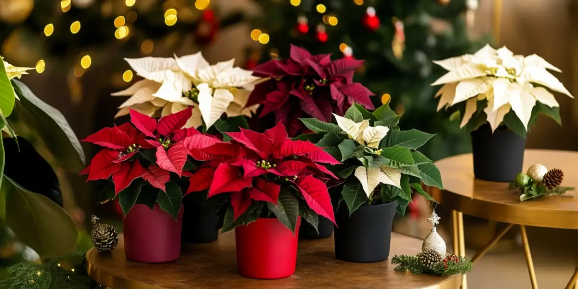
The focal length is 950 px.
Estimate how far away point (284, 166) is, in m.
1.698
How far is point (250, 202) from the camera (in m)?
1.685
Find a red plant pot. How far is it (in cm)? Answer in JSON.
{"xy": [266, 249], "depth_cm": 172.8}
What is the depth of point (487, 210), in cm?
214.0
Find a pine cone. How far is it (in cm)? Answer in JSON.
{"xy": [103, 236], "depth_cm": 188.6}
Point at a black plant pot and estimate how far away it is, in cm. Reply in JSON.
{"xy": [364, 233], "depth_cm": 182.8}
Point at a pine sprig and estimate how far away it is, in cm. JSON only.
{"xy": [433, 269], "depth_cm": 178.0}
